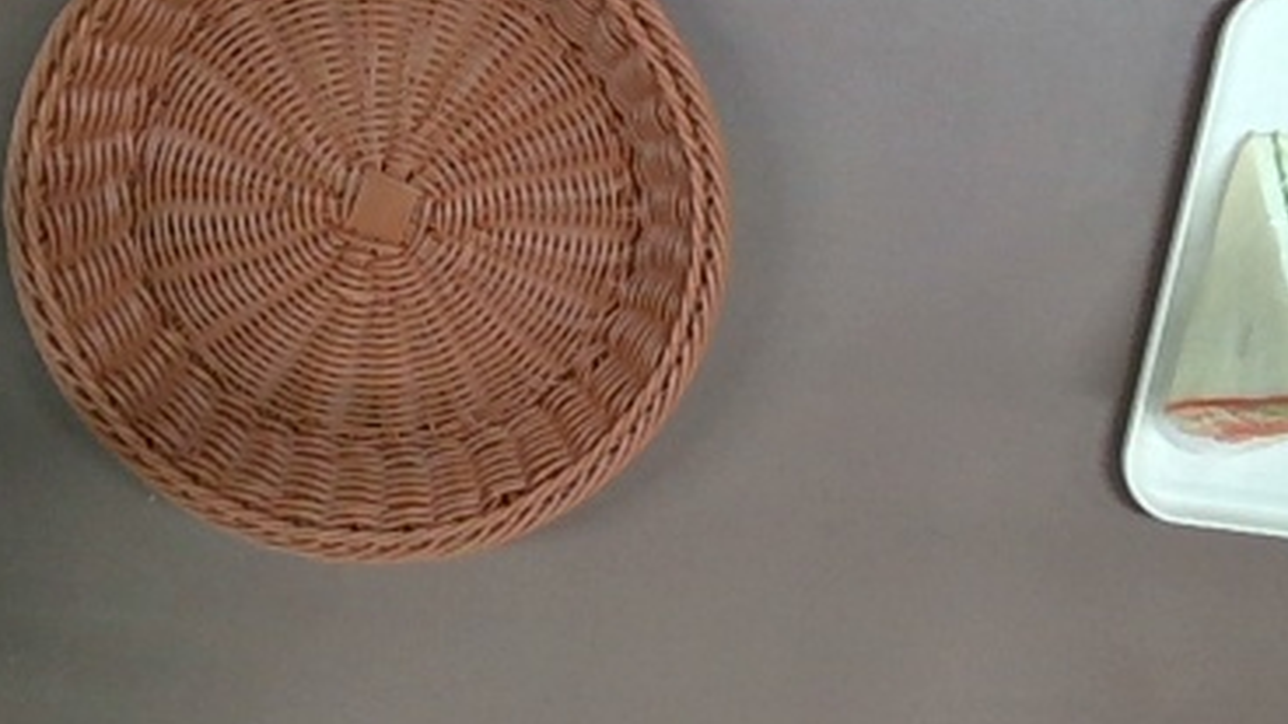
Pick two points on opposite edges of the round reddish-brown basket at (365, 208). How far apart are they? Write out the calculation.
Physical span: about 28.9 cm
Opposite edges: (8, 208), (726, 208)
Span in the image = 726 - 8 = 718 px
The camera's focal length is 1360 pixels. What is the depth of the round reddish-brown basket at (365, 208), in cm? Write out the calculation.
Distance = focal length * physical span / span in the image = 1360 * 28.9 / 718 = 54.7 cm
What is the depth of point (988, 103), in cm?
62.5
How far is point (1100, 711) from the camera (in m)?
0.688
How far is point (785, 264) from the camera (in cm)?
63.0
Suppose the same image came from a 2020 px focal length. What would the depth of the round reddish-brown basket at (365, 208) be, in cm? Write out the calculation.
Distance = focal length * physical span / span in the image = 2020 * 28.9 / 718 = 81.3 cm
